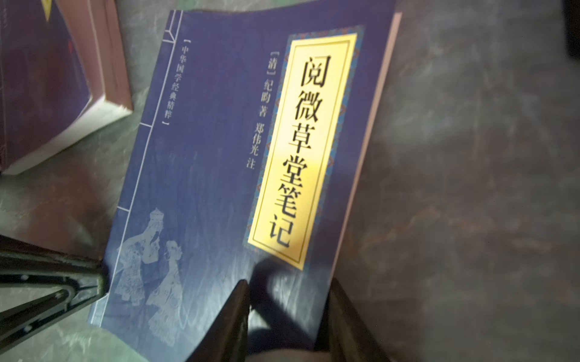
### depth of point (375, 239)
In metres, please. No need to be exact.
~0.10 metres.

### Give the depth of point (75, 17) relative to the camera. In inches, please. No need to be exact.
~5 inches.

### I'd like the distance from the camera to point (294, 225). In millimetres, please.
~88 millimetres.

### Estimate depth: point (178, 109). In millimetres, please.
~118 millimetres.

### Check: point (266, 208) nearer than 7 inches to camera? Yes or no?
Yes.

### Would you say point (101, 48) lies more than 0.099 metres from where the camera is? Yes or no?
Yes.

